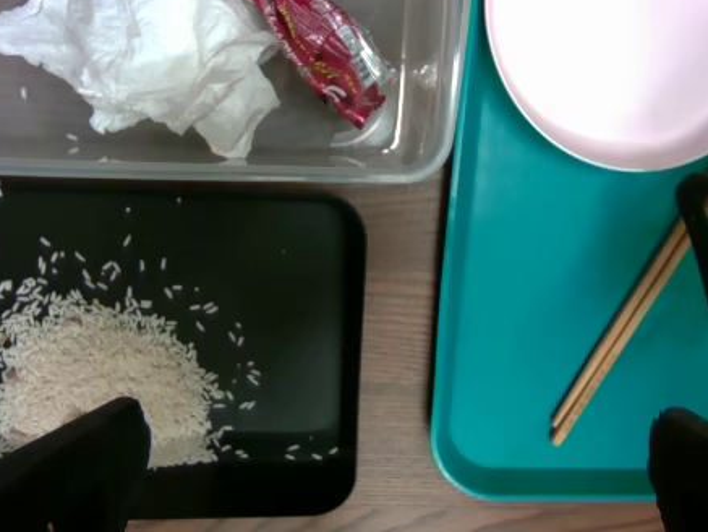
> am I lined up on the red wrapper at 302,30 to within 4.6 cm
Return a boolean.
false
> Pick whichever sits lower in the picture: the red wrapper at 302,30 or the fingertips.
the fingertips
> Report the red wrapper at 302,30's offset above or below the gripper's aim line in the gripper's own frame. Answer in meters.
up 0.052 m
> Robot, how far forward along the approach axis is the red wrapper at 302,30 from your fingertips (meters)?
0.207 m
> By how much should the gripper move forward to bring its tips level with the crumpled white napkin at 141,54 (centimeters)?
18.3 cm
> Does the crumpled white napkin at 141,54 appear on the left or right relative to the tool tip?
left
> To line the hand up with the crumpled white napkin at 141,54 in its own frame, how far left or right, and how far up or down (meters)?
left 0.119 m / up 0.044 m
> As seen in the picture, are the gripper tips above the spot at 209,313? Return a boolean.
false
